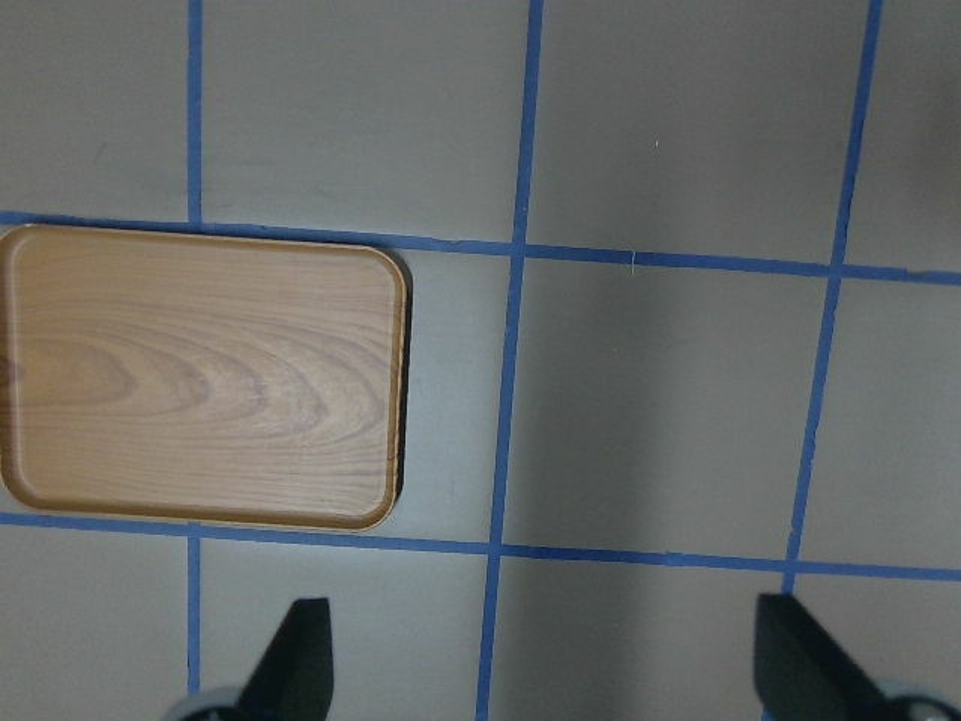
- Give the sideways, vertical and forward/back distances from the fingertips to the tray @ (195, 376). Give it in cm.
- I'd say 23.5 centimeters to the left, 0.7 centimeters up and 37.7 centimeters forward.
